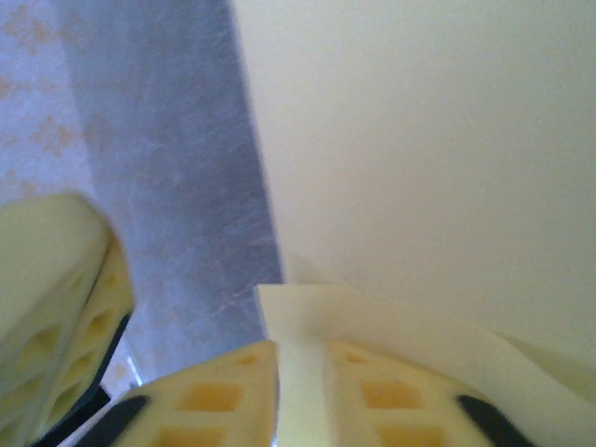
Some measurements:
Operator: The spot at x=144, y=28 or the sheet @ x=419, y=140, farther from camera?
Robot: The spot at x=144, y=28.
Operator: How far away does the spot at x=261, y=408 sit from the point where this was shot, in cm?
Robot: 6.1 centimetres.
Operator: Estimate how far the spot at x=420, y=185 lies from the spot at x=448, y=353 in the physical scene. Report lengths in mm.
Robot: 33 millimetres.
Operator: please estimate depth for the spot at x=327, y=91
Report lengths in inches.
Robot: 3.2 inches.
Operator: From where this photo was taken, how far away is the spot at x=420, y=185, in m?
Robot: 0.066 metres.
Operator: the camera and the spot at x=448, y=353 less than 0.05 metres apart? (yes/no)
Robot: No.
